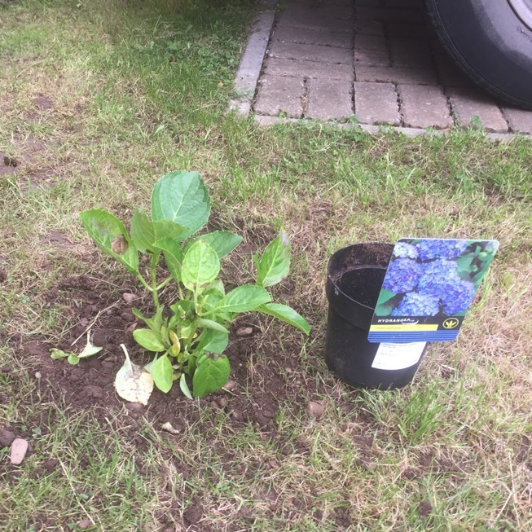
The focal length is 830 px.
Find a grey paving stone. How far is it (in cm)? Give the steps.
Position in the image: (252, 61)
Opposite edges: (239, 111), (266, 12)
Apparent size = sqrt((266 - 239)**2 + (111 - 12)**2) = 103 px
Physical size ~ 24.2 cm
Depth = focal length * physical size / apparent size = 830 * 24.2 / 103 = 195.0 cm
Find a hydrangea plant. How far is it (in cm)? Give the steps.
Position in the image: (192, 285)
Opposite edges: (166, 174), (205, 394)
Apparent size = sqrt((205 - 166)**2 + (394 - 174)**2) = 223 px
Physical size ~ 30.9 cm
Depth = focal length * physical size / apparent size = 830 * 30.9 / 223 = 115.0 cm
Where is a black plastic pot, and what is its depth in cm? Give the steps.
Position in the image: (357, 319)
Opposite edges: (347, 246), (376, 388)
Apparent size = sqrt((376 - 347)**2 + (388 - 246)**2) = 145 px
Physical size ~ 20.7 cm
Depth = focal length * physical size / apparent size = 830 * 20.7 / 145 = 118.5 cm
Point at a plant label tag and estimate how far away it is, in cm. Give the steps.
Position in the image: (428, 288)
Opposite edges: (373, 365), (492, 239)
Apparent size = sqrt((492 - 373)**2 + (365 - 239)**2) = 173 px
Physical size ~ 22.0 cm
Depth = focal length * physical size / apparent size = 830 * 22.0 / 173 = 105.5 cm
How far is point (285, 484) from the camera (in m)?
1.119
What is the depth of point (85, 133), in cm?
170.8
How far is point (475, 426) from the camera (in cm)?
117.7
